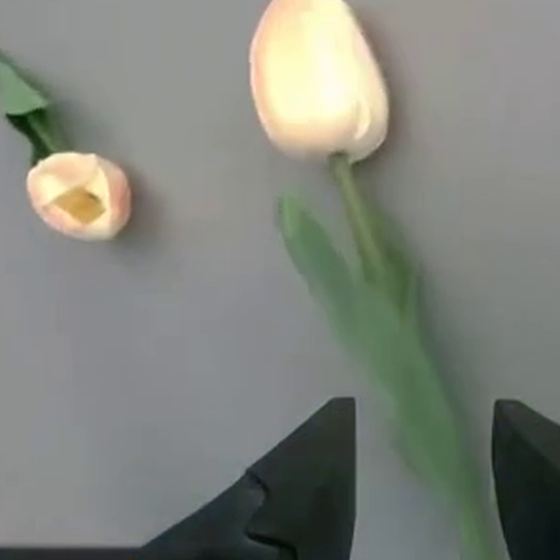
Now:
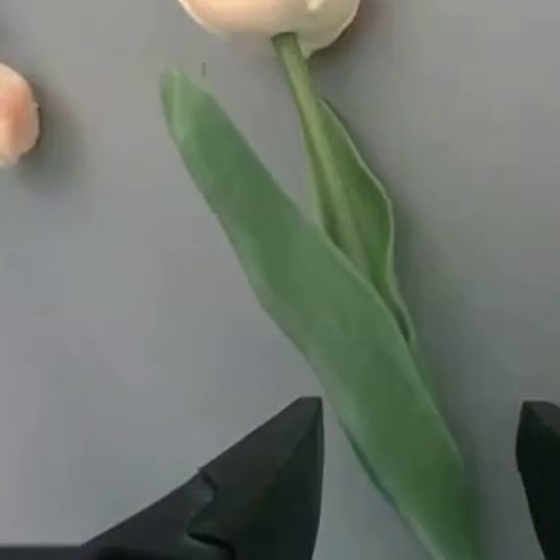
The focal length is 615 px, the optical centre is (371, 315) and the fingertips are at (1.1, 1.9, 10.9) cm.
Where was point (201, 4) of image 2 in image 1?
[281, 135]
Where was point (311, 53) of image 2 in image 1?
[354, 163]
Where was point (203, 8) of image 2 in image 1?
[282, 138]
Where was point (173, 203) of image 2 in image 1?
[244, 264]
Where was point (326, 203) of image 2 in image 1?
[365, 265]
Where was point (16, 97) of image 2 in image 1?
[121, 186]
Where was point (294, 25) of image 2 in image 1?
[344, 147]
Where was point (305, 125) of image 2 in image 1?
[352, 216]
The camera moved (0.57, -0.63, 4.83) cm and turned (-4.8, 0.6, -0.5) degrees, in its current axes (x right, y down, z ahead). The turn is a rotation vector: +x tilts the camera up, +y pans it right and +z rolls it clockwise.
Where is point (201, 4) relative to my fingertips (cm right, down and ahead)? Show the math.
In image 1: (281, 135)
Lens distortion: small
With the camera's turn undone = (281, 135) rotated by (4.8, -0.6, 0.5) degrees = (274, 76)
Parallax in x = 274 - 201 = 73 px
Pixels from centre = 274 - 371 = -97 px
Depth = (focal length * move right - pixels from centre * move ahead) / parallax = (615 * 0.57 - (-97) * 4.83) / 73 = (350.55 - (-468.51)) / 73 = 819.06 / 73 = 11.2 cm
Right of the camera = (x - centre x) * depth / focal length = (201 - 371) * 11.2 / 615 = -3.1 cm
Down from the camera = (y - centre y) * depth / focal length = (4 - 315) * 11.2 / 615 = -5.7 cm
Offset = (right, down, depth) - fingertips = (-3.1, -5.7, 11.2) - (1.1, 1.9, 10.9) = (-4.2, -7.6, 0.3) cm
Between the fingers? no
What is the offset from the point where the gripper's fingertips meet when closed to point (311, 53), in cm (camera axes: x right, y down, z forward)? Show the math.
In image 1: (354, 163)
Lens distortion: small
With the camera's turn undone = (354, 163) rotated by (4.8, -0.6, 0.5) degrees = (349, 107)
Parallax in y = 107 - 53 = 54 px
Pixels from centre = 107 - 315 = -208 px
Depth = (focal length * move down - pixels from centre * move ahead) / parallax = (615 * (-0.63) - (-208) * 4.83) / 54 = (-387.45 - (-1004.64)) / 54 = 617.19 / 54 = 11.4 cm
Right of the camera = (x - centre x) * depth / focal length = (311 - 371) * 11.4 / 615 = -1.1 cm
Down from the camera = (y - centre y) * depth / focal length = (53 - 315) * 11.4 / 615 = -4.9 cm
Offset = (right, down, depth) - fingertips = (-1.1, -4.9, 11.4) - (1.1, 1.9, 10.9) = (-2.2, -6.8, 0.5) cm
Between the fingers? no
